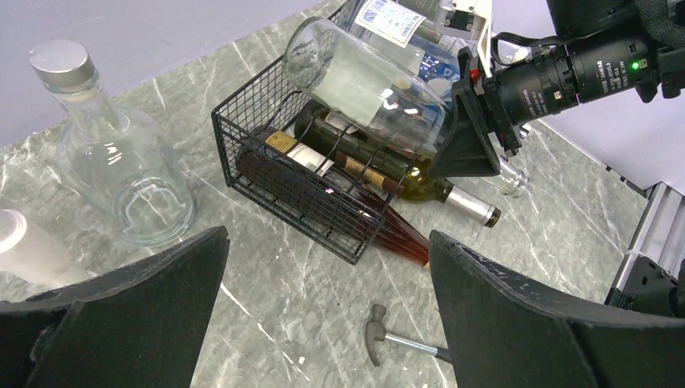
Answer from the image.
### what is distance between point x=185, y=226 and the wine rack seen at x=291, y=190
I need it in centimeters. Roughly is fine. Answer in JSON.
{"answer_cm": 14}

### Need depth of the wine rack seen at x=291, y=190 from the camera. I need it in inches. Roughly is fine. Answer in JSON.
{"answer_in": 16}

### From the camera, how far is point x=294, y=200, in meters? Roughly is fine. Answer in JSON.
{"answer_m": 0.42}

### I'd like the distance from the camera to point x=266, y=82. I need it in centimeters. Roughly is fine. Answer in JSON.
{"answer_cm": 57}

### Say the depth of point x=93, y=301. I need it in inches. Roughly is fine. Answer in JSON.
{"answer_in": 3}

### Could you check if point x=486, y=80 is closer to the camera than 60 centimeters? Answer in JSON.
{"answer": true}

